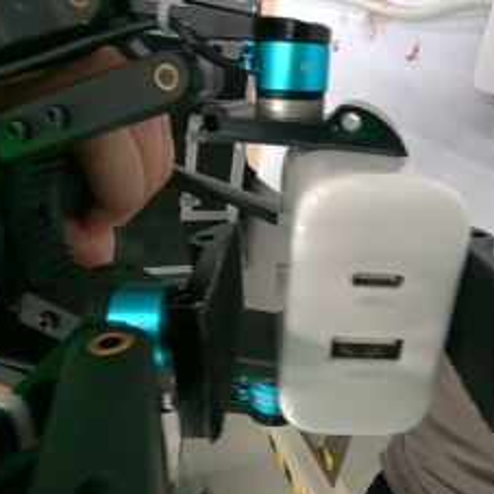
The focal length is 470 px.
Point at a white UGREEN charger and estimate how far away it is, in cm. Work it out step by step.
Location: (377, 223)
Opposite edges: (285, 290), (453, 297)
Size in pixels = √((453 − 285)² + (297 − 290)²) = 168 px
Real size ≈ 3.5 cm
Depth = focal length × real size / size in pixels = 470 × 3.5 / 168 = 9.8 cm
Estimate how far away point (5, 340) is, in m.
0.129
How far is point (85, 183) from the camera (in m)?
0.144
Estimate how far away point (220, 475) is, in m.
2.509
